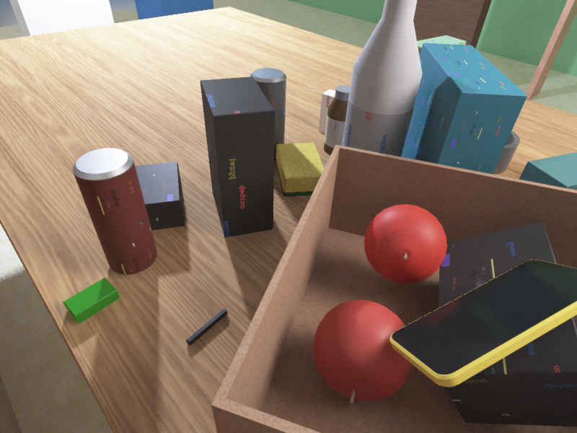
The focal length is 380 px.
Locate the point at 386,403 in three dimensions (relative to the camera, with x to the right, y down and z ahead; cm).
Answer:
(8.3, 15.8, 32.2)

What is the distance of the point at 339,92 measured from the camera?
0.58 meters

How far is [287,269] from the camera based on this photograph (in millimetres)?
289

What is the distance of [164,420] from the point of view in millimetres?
308

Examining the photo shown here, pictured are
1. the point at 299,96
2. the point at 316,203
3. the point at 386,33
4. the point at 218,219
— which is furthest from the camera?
the point at 299,96

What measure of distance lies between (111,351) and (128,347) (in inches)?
0.57

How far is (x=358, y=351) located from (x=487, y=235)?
0.616 ft

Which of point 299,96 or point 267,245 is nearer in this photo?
point 267,245

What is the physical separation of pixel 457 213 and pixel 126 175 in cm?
34.5

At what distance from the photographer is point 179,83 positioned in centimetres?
85.8

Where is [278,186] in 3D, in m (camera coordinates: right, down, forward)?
(-0.014, -0.044, 0.564)

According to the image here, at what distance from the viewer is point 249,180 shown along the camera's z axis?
43.2 cm

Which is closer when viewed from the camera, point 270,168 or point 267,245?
point 270,168

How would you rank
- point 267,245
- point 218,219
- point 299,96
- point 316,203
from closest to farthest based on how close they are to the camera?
point 316,203
point 267,245
point 218,219
point 299,96

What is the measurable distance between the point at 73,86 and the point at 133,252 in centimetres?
60.5

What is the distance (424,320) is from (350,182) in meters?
0.20

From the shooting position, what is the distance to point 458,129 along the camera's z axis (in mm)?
375

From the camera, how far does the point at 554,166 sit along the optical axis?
47.7 cm

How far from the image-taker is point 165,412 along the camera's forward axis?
313 mm

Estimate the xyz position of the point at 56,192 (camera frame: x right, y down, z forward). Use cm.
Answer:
(-32.5, -3.4, 53.4)

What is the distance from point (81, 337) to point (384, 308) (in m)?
0.28

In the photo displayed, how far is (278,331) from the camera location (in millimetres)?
311
